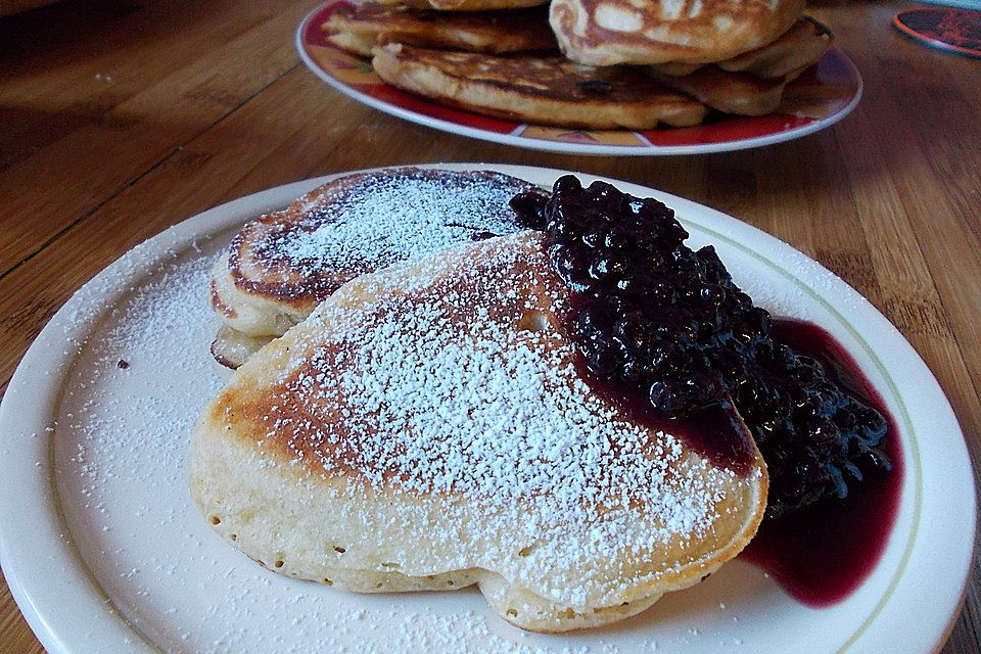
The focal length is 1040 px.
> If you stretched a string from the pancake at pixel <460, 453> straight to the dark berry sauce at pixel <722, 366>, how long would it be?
about 6.6 centimetres
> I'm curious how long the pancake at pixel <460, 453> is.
about 11.6 centimetres
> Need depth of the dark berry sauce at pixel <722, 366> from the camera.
about 23.9 centimetres
